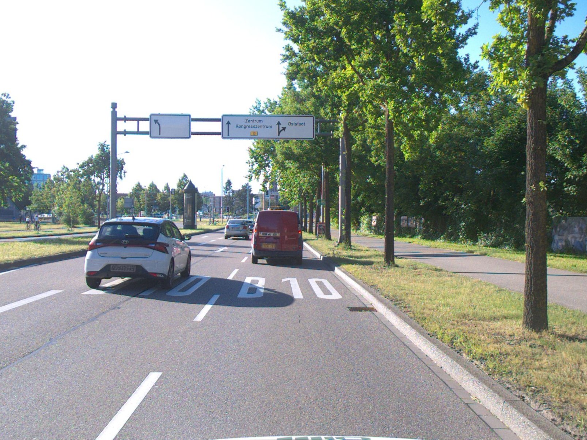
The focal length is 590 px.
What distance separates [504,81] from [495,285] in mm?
6048

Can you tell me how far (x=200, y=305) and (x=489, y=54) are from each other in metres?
5.88

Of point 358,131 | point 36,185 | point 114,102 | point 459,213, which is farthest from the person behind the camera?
point 36,185

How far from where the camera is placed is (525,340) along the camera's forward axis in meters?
6.76

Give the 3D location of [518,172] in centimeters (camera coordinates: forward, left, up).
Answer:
(2970, -1127, 229)

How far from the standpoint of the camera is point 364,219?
5590 cm

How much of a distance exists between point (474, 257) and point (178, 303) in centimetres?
1246

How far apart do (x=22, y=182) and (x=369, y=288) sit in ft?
149

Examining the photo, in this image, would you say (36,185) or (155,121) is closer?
(155,121)

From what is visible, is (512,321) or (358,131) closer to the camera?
(512,321)

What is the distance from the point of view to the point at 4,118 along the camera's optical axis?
46.6 m

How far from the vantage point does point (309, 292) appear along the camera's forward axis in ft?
39.9

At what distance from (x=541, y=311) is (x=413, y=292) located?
8.43ft

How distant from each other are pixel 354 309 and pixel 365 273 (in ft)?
15.3

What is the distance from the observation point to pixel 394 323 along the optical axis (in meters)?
8.81

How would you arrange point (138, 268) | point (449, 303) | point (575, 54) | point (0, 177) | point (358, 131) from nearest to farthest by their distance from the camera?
point (575, 54)
point (449, 303)
point (138, 268)
point (358, 131)
point (0, 177)

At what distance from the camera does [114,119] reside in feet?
104

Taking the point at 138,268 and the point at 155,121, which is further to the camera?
the point at 155,121

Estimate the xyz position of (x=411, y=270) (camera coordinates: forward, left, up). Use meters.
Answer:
(15.64, -3.11, -1.28)

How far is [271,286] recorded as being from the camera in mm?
13031

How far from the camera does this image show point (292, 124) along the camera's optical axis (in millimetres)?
31880

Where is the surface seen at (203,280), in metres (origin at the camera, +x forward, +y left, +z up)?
(13.86, 2.11, -1.35)

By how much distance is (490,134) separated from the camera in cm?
3412
